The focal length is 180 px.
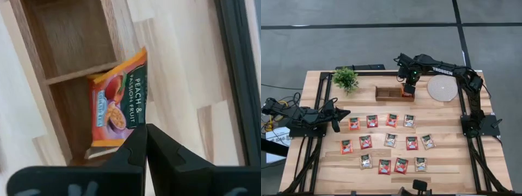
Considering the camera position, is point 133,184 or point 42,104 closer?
point 133,184

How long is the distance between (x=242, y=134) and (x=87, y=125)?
0.196m

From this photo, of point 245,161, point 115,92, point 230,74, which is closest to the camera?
point 115,92

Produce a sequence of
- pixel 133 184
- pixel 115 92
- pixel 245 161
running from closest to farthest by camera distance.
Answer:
pixel 133 184 → pixel 115 92 → pixel 245 161

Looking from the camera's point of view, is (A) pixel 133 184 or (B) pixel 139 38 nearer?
(A) pixel 133 184

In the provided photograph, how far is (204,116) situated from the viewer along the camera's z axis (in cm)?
22.0

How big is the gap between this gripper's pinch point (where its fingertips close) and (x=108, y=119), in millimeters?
48

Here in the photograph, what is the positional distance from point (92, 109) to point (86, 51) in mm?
68

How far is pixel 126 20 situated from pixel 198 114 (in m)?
0.140

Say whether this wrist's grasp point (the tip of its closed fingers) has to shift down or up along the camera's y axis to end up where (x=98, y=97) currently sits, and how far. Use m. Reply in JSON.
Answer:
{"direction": "up", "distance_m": 0.020}

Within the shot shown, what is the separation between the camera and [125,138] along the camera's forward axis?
0.134m

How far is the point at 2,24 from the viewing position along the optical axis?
0.185 meters

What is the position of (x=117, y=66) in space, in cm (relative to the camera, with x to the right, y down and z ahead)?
(-1.0, -2.6, 14.3)

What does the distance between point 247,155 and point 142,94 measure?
0.647 ft

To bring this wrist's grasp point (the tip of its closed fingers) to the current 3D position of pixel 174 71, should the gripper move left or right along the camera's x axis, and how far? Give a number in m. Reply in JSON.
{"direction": "right", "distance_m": 0.042}

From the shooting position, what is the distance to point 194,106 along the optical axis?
217 mm

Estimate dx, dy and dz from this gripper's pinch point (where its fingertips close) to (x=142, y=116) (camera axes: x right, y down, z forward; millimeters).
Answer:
(-1, -6, 15)

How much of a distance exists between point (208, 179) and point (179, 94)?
18.0 cm

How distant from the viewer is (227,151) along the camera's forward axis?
230 mm

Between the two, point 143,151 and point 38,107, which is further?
point 38,107

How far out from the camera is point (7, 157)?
206 mm

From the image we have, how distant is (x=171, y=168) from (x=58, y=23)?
182 millimetres

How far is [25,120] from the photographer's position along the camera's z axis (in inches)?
7.94

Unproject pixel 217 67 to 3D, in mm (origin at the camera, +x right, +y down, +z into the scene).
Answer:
(104, -36, 211)

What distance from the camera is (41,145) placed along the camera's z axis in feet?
0.682

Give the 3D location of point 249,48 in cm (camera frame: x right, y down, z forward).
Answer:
(13.0, -5.4, 19.3)

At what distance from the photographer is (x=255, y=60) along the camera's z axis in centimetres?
19.8
